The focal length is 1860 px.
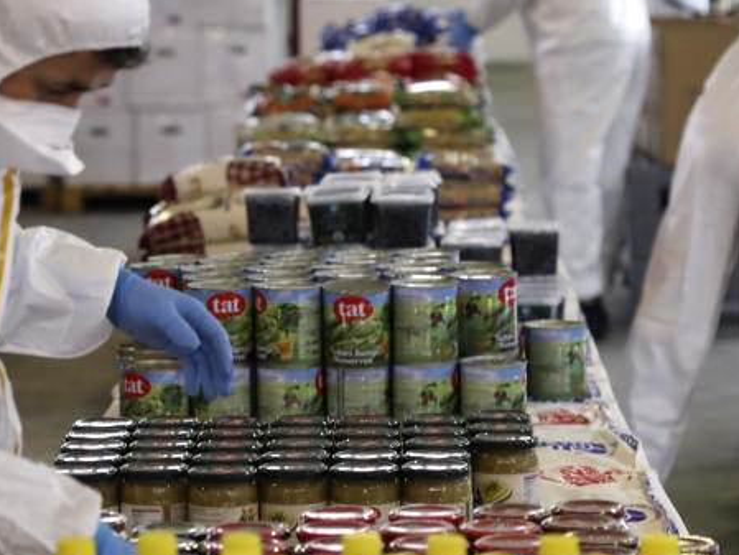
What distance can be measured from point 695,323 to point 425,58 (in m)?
1.82

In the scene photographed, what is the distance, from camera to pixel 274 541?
88.0 inches

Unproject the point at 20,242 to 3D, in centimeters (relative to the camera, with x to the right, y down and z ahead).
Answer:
(-53, -5, 280)

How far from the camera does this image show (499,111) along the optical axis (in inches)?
596

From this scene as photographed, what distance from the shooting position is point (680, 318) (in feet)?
17.9

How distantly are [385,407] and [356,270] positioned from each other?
0.35m

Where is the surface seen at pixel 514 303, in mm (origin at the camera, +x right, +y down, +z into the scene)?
(252, 46, 3241)

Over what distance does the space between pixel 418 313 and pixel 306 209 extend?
1043mm

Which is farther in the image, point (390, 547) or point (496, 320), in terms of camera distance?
point (496, 320)

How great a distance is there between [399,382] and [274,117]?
2889 millimetres

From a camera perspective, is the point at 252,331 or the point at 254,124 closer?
the point at 252,331

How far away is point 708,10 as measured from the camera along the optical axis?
30.9 ft

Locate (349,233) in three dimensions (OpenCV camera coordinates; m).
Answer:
(-0.04, -0.09, 3.90)

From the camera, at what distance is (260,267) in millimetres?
3396

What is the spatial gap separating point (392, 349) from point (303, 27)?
7418 millimetres

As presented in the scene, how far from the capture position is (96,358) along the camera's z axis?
785 centimetres

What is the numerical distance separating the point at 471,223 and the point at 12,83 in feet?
6.25

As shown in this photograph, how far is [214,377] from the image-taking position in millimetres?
2975

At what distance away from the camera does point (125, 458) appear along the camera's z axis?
2.64 metres

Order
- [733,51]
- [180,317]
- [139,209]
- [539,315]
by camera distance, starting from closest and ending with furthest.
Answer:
[180,317] < [539,315] < [733,51] < [139,209]

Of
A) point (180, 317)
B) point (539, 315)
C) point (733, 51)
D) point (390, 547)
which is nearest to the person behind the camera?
point (390, 547)

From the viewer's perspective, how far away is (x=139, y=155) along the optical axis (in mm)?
10855
